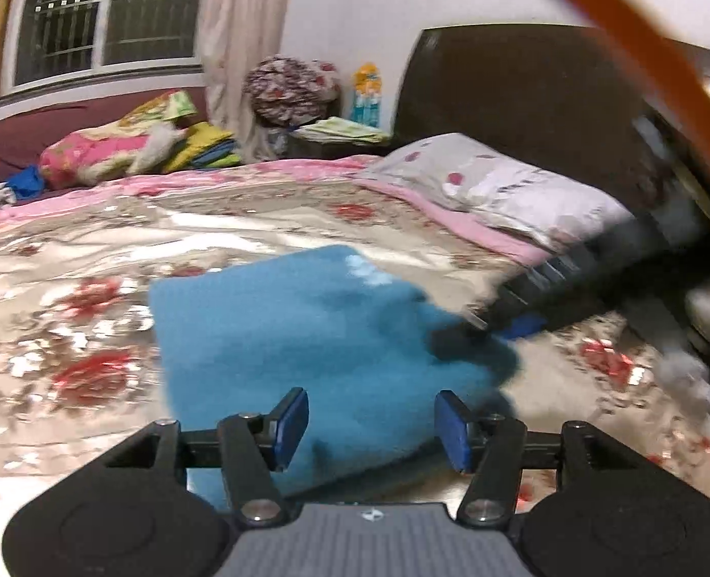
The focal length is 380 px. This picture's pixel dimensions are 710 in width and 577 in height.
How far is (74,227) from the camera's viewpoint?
0.602m

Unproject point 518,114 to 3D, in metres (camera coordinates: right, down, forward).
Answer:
(0.510, -0.559, 1.035)

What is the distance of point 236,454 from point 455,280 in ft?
1.668

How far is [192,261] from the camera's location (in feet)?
1.674

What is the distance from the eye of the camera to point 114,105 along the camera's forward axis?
154.9cm

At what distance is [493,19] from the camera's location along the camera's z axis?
1095 mm

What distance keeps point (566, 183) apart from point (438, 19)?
1119 millimetres

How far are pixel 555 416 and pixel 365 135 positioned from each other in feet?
4.900

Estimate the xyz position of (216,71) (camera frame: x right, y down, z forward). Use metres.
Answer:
(-0.765, -1.194, 1.733)

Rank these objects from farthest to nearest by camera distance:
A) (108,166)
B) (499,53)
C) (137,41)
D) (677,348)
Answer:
(137,41) → (108,166) → (499,53) → (677,348)

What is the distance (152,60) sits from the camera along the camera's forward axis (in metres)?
1.692

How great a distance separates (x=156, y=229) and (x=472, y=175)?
657 mm

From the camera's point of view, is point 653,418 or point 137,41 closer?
point 653,418

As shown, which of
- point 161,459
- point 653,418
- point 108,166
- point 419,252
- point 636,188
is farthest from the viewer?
point 108,166

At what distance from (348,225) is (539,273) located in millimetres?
607

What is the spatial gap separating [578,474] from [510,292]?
0.112m

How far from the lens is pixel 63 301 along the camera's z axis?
0.380 meters

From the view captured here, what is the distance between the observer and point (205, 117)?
1.827m

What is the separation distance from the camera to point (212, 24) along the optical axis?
5.281ft

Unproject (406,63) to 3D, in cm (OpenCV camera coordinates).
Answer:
(21.2, -96.9, 141.8)

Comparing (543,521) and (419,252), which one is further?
(419,252)

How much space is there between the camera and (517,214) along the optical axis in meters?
0.663

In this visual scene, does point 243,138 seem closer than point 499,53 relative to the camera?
No
